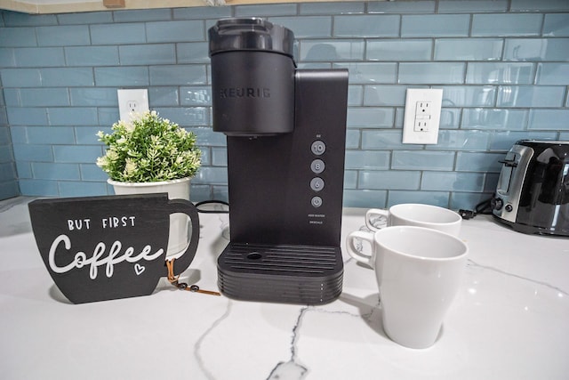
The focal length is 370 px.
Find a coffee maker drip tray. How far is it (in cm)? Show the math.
Pixel: (281, 273)
Endpoints: (218, 270), (342, 275)
Apparent span = sqrt((342 - 218)^2 + (275 - 270)^2) = 124 px
Physical span ≈ 13.8 cm
Depth = focal length * physical span / apparent span = 370 * 13.8 / 124 = 41.2 cm
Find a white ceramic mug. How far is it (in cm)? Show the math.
Pixel: (413, 278)
Endpoints: (402, 226), (428, 346)
Apparent span = sqrt((428 - 402)^2 + (346 - 226)^2) = 123 px
Physical span ≈ 11.2 cm
Depth = focal length * physical span / apparent span = 370 * 11.2 / 123 = 33.7 cm
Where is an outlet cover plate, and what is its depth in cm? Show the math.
Pixel: (422, 116)
Endpoints: (417, 143), (427, 88)
Apparent span = sqrt((427 - 417)^2 + (143 - 88)^2) = 56 px
Physical span ≈ 10.4 cm
Depth = focal length * physical span / apparent span = 370 * 10.4 / 56 = 68.7 cm
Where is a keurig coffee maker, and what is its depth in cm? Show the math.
Pixel: (278, 165)
Endpoints: (262, 20), (294, 301)
Apparent span = sqrt((294 - 262)^2 + (301 - 20)^2) = 283 px
Physical span ≈ 34.1 cm
Depth = focal length * physical span / apparent span = 370 * 34.1 / 283 = 44.6 cm
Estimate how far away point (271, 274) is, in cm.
40.7
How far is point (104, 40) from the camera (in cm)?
74.2
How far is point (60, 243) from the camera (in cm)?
39.7
